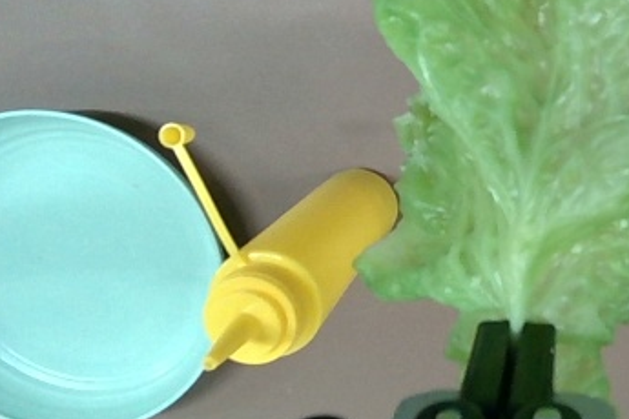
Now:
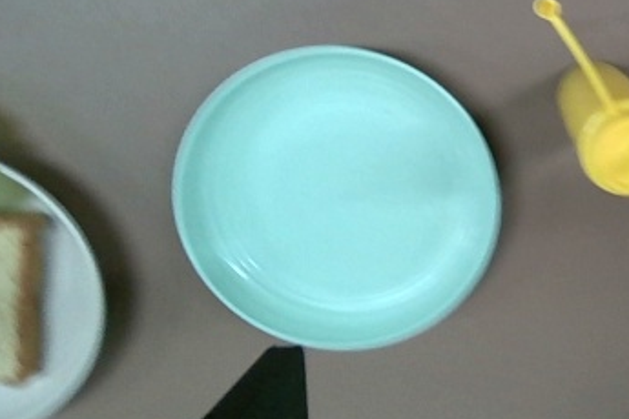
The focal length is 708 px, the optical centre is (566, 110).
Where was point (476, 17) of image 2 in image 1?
[239, 101]
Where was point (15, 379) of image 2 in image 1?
out of view
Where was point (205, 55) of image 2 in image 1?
out of view
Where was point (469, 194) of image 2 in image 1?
[204, 289]
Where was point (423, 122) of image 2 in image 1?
[165, 205]
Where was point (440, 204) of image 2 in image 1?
[175, 294]
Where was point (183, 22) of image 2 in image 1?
out of view
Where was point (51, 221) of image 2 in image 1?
out of view
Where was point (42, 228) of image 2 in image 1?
out of view
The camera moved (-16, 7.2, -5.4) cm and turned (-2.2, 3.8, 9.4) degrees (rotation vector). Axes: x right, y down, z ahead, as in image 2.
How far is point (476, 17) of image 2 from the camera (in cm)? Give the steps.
Match in image 1: (239, 101)
Lens distortion: small
Corrected for the turn = (239, 101) rotated by (2.2, -3.8, -9.4) degrees = (181, 132)
Shift in x = 181 - 476 = -295 px
Pixels from centre = 181 - 566 = -385 px
Depth = (focal length * move right - pixels from centre * move ahead) / shift = (708 * (-16) - (-385) * (-5.4)) / (-295) = (-11328 - 2079) / (-295) = -13407 / (-295) = 45.4 cm
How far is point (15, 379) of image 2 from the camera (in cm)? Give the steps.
Match in image 1: out of view, so can't triangulate
Depth by eye ~ 44.7 cm
